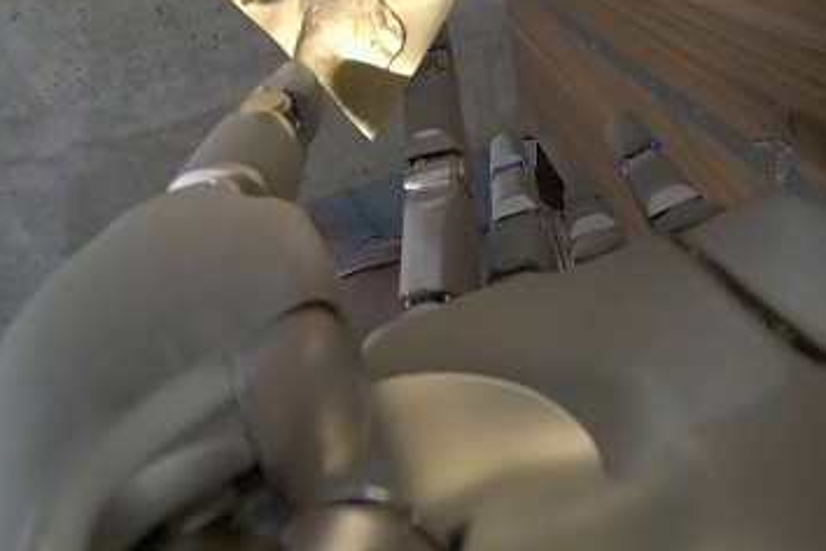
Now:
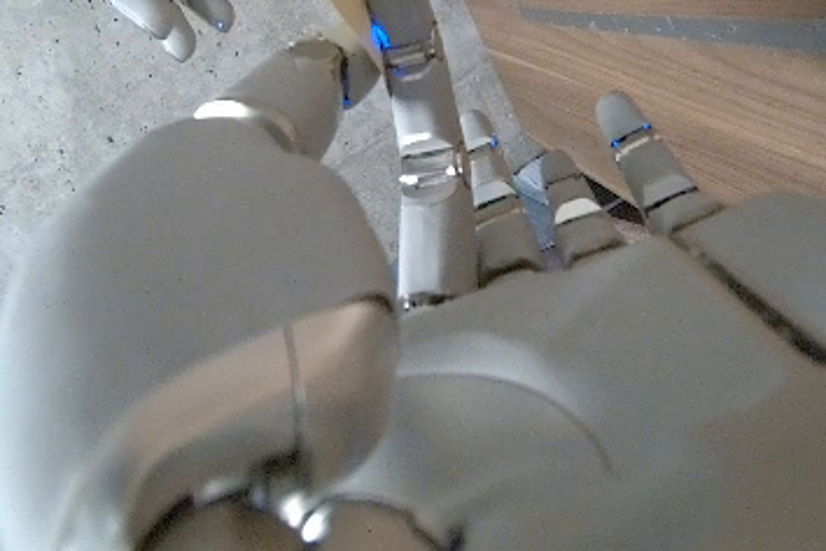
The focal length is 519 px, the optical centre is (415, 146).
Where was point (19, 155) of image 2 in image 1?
out of view
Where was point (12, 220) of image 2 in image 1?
[22, 27]
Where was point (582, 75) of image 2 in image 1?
[576, 86]
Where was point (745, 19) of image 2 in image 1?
[708, 109]
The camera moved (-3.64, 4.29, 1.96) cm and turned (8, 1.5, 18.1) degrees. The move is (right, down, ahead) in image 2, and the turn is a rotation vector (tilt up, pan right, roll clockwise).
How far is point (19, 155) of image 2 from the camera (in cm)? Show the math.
In image 1: out of view, so can't triangulate
Estimated depth ≈ 77.3 cm
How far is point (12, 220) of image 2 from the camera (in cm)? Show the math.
In image 1: (22, 27)
Lens distortion: small, but non-square pixels can throw off triangulation
Estimated depth ≈ 79.3 cm
